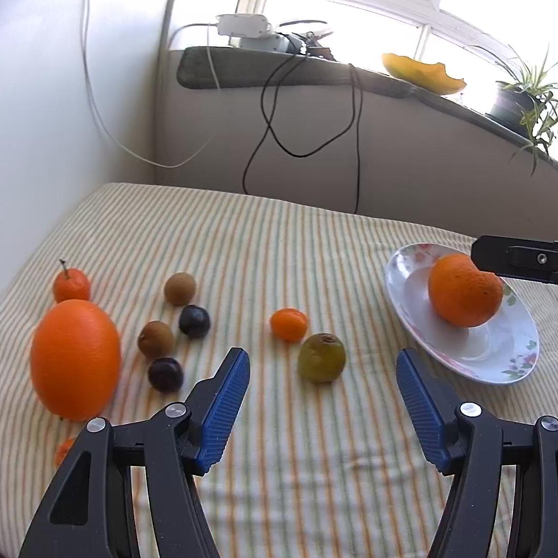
To correct an aim that landed on the yellow-green fruit seen at <322, 356> when the large orange seen at <466, 295> was the target, which way in the image should it move, left or right? right
If a strip of tape covers one side edge of the picture far enough to hide the yellow-green fruit seen at <322, 356> but not the large orange seen at <466, 295>, which edge is it on: left or right? left
